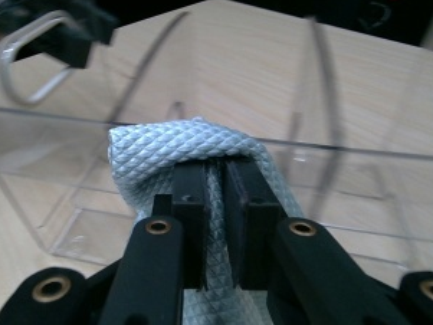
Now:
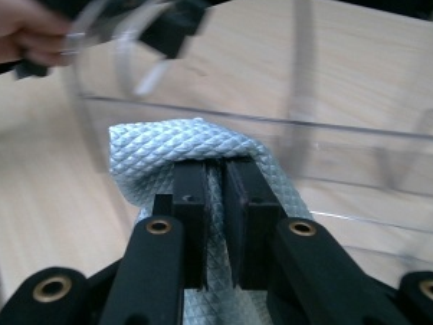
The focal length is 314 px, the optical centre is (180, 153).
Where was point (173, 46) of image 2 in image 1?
[80, 56]
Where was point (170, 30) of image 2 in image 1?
[73, 42]
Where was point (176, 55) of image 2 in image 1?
[84, 64]
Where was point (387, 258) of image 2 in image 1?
hidden
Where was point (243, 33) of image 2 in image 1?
[180, 41]
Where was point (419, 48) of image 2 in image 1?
[334, 54]
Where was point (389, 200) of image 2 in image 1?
hidden
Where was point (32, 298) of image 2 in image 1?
on the gripper
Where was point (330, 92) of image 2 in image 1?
[252, 97]
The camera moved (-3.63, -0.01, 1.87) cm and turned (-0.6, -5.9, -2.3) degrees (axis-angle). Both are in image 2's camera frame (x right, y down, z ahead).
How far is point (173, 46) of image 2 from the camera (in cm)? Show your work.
Same point in image 1: (80, 56)
Lens distortion: small
With the camera's turn undone = (80, 56) rotated by (0.6, 5.9, 2.3) degrees = (118, 52)
Shift in x = 118 − 173 = -55 px
Pixels from centre = 118 − 180 = -62 px
Depth = (focal length × move right − pixels from centre × move ahead) / shift = (314 × (-3.63) − (-62) × 1.87) / (-55) = (-1139.82 − (-115.94)) / (-55) = -1023.88 / (-55) = 18.6 cm
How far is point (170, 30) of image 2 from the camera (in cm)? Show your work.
Same point in image 1: (73, 42)
Lens distortion: small
With the camera's turn undone = (73, 42) rotated by (0.6, 5.9, 2.3) degrees = (112, 38)
Shift in x = 112 − 170 = -58 px
Pixels from centre = 112 − 180 = -68 px
Depth = (focal length × move right − pixels from centre × move ahead) / shift = (314 × (-3.63) − (-68) × 1.87) / (-58) = (-1139.82 − (-127.16)) / (-58) = -1012.66 / (-58) = 17.5 cm
